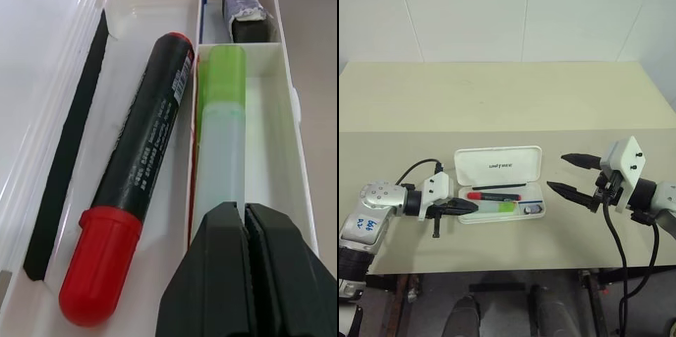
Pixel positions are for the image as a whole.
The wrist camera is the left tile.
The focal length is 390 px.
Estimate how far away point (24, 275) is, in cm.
11.5
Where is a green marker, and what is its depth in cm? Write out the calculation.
Location: (223, 144)
Opposite edges: (197, 140), (245, 142)
Apparent size = √((245 - 197)² + (142 - 140)²) = 48 px
Physical size ≈ 1.7 cm
Depth = focal length · physical size / apparent size = 390 · 1.7 / 48 = 13.8 cm
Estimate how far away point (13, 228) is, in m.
0.12
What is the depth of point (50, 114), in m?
0.15
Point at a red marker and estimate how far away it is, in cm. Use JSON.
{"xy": [132, 176], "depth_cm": 13.0}
